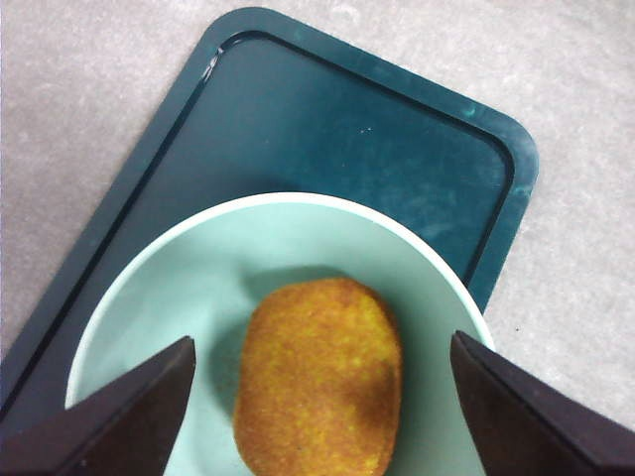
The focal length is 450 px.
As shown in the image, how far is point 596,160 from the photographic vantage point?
0.206 m

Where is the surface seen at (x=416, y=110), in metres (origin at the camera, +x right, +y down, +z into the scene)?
(0.042, -0.059, 0.206)

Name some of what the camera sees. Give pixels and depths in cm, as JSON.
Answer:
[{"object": "yellowish fruit", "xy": [319, 378], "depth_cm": 14.2}]

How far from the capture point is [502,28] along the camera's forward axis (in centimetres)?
21.9

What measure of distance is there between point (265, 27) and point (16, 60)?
11.8 cm

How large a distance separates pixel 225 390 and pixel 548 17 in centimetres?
22.9

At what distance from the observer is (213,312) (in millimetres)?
178

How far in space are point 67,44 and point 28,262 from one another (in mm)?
104

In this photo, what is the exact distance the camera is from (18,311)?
0.610 ft

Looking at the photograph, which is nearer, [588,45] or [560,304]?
[560,304]

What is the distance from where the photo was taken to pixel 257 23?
212mm

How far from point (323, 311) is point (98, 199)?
0.116m

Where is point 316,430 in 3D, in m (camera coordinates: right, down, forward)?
(-0.003, 0.059, 0.139)

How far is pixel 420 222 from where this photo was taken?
0.196 m

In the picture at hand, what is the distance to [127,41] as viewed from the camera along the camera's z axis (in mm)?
214

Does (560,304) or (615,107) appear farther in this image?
(615,107)

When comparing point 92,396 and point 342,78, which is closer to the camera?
point 92,396

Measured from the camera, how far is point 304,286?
0.161m
